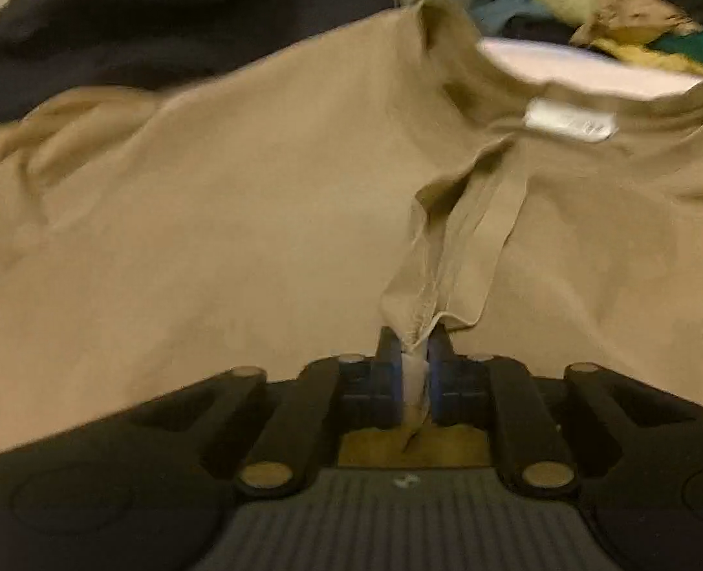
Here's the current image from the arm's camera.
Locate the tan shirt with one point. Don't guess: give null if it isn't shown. (271, 223)
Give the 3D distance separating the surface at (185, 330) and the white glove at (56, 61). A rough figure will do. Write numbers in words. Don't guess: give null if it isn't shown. null
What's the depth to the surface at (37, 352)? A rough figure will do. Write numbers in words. One hundred fifty-nine millimetres
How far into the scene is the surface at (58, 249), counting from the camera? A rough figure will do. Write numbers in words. One hundred eighty-eight millimetres
